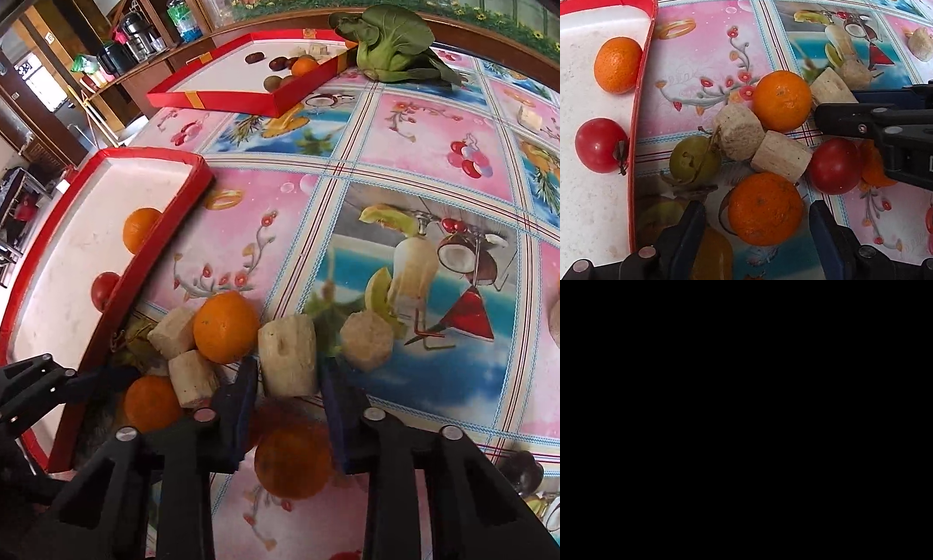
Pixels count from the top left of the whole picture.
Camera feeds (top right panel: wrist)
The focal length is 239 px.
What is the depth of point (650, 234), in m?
0.115
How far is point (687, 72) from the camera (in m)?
0.156
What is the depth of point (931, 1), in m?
0.315
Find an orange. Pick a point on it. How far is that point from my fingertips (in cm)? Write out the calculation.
Where the fingertips would meet: pixel (756, 205), depth: about 13.1 cm
Orange: pixel (765, 208), depth: about 10.2 cm
Ahead = object depth - fingertip depth = 10.2 - 13.1 = -2.9 cm
Right of the fingertips: about 0.4 cm
Down from the fingertips: about -0.6 cm
Straight-line distance = sqrt(ahead^2 + right^2 + down^2) = sqrt((-2.9)^2 + 0.4^2 + (-0.6)^2) = 3.0 cm
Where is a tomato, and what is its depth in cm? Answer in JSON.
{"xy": [834, 166], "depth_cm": 12.0}
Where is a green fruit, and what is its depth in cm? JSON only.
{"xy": [693, 159], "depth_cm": 11.2}
